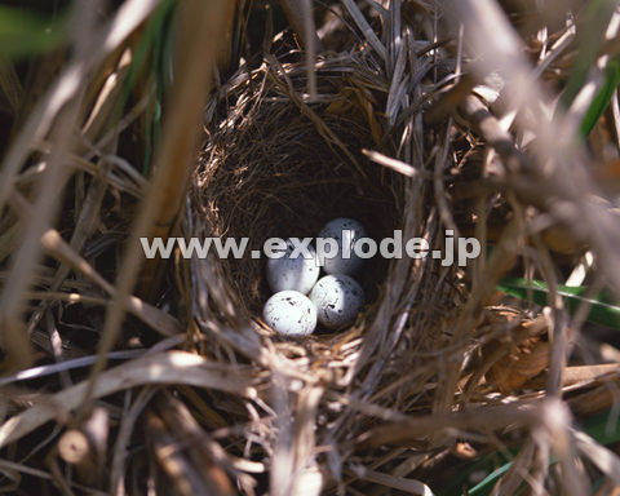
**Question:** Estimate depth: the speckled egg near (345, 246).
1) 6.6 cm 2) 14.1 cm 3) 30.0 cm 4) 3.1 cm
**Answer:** 3) 30.0 cm

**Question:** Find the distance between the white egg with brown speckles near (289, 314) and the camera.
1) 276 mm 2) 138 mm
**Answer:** 1) 276 mm

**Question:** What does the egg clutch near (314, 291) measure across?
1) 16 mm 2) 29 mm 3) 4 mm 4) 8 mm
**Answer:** 2) 29 mm

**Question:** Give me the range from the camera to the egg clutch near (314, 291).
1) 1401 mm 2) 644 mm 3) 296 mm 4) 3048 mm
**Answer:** 3) 296 mm

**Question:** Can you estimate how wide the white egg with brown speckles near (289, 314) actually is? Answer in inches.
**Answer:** 0.6 in

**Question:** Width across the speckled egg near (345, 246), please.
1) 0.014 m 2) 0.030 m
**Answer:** 1) 0.014 m

